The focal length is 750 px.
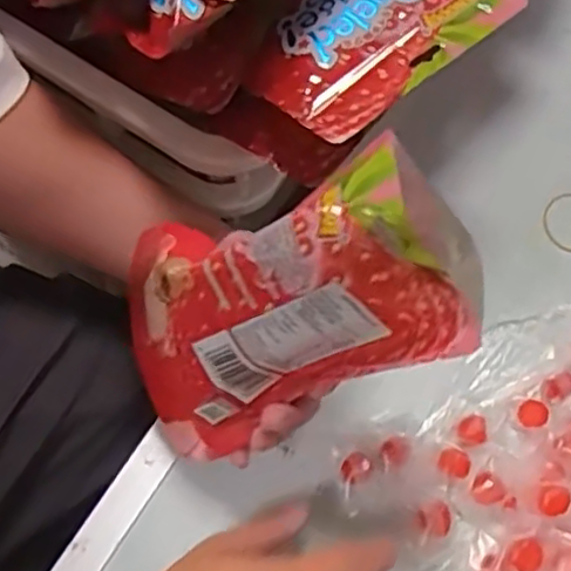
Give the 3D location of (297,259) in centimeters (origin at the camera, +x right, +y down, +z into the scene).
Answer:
(0.6, -1.2, 35.2)

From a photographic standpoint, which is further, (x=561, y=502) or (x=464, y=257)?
(x=561, y=502)

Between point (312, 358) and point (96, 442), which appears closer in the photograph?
point (312, 358)

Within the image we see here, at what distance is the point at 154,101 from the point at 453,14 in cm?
18.9

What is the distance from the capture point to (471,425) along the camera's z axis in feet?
1.592

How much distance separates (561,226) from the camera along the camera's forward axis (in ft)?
1.859

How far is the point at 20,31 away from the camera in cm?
48.4

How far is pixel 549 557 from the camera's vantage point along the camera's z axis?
0.442 metres

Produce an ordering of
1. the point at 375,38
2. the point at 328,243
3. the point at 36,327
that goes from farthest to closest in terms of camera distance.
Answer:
the point at 36,327 > the point at 375,38 > the point at 328,243

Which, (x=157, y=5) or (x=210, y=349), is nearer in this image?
(x=210, y=349)

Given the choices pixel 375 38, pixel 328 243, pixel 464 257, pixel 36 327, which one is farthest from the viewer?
pixel 36 327

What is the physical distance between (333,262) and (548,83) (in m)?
0.373

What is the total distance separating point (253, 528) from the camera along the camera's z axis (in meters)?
0.427

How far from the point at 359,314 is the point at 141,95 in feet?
0.712

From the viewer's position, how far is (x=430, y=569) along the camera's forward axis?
45.9 cm

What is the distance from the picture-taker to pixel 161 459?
18.73 inches

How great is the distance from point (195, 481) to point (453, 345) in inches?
7.99

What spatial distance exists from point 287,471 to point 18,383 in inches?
7.31

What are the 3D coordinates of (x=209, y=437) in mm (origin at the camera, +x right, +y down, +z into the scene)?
(-44, 89, 438)

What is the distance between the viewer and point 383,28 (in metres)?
0.432

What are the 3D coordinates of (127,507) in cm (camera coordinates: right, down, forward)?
(-9.7, 13.6, 46.3)

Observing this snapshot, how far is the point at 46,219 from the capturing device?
19.21 inches

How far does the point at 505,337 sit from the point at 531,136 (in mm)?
180
